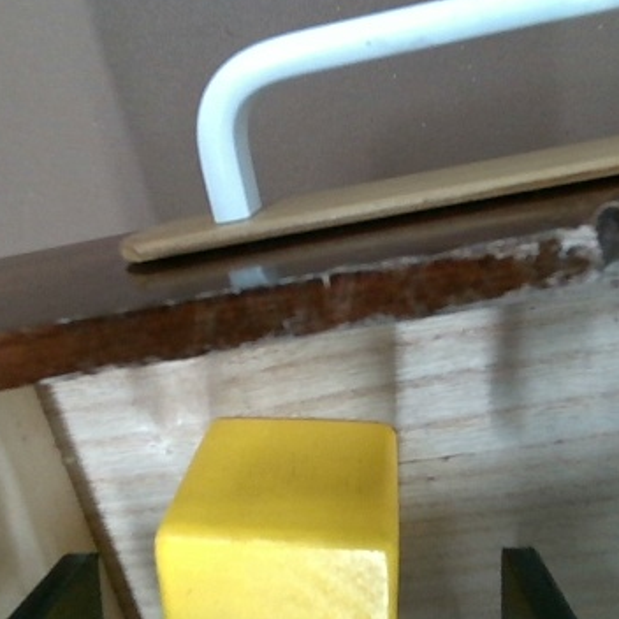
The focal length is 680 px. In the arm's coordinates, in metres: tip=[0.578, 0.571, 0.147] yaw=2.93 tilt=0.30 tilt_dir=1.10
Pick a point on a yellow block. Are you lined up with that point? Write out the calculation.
Yellow block: at (284, 567)
Where the gripper would land: (302, 561)
Error right in the image ≈ 0.000 m
Error up in the image ≈ 0.020 m
Image right, in the arm's axes = (cos(yaw), sin(yaw)) = (cos(2.93), sin(2.93)) = (-0.978, 0.210)
Image up, in the arm's axes = (-sin(yaw), cos(yaw)) = (-0.210, -0.978)
Move = error right * image right + error up * image up = 0.000 * (-0.978, 0.210) + 0.020 * (-0.210, -0.978) = (-0.004, -0.020) m
Target = tip + move = (0.578, 0.571) + (-0.004, -0.020) = (0.574, 0.551) m
Length of the move = sqrt((-0.004)^2 + (-0.020)^2) = 0.02040 m
Lined up (within 0.02 m)? 0.02040 >= 0.02, so no
